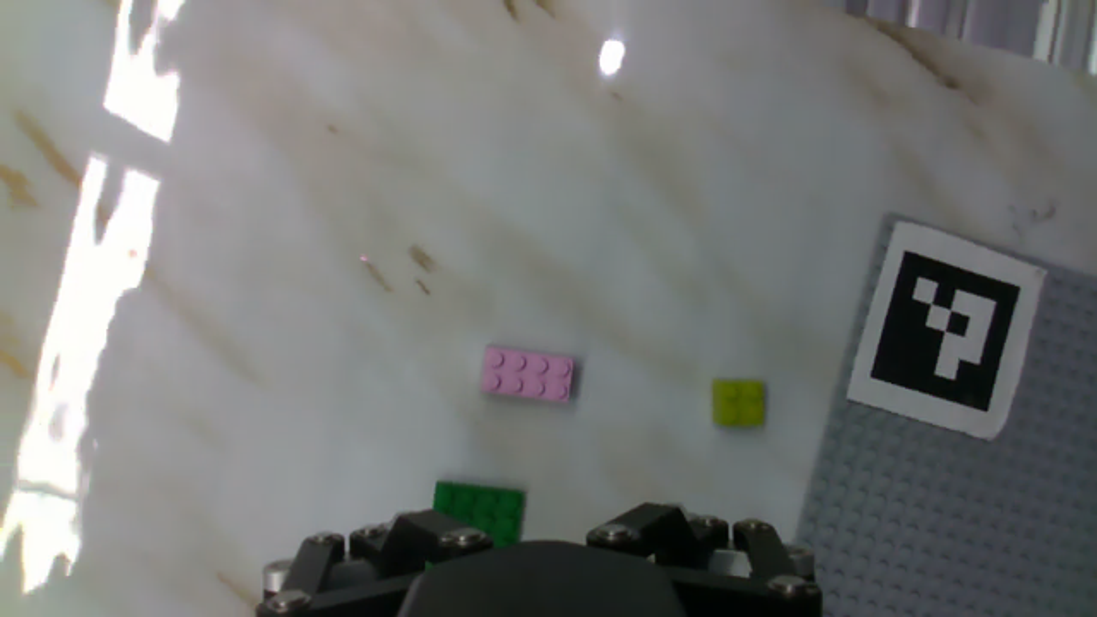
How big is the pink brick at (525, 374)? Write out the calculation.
Actual size ≈ 3.1 cm
Endpoints: (484, 368), (571, 381)
Apparent size = √((571 − 484)² + (381 − 368)²) = 88 px
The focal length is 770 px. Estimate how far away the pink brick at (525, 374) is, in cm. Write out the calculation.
Distance from the camera = focal length × actual size / apparent size = 770 × 3.1 / 88 = 27.1 cm
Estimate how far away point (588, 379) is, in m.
0.287
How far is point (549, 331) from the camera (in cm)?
28.6
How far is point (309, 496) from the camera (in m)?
0.277
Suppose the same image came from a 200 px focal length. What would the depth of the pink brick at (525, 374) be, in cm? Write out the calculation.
Distance from the camera = focal length × actual size / apparent size = 200 × 3.1 / 88 = 7.0 cm
